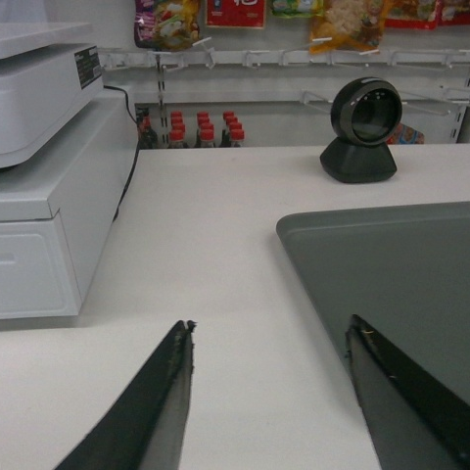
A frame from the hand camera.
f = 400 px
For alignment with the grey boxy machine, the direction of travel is left.
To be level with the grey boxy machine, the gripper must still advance 0.173 m.
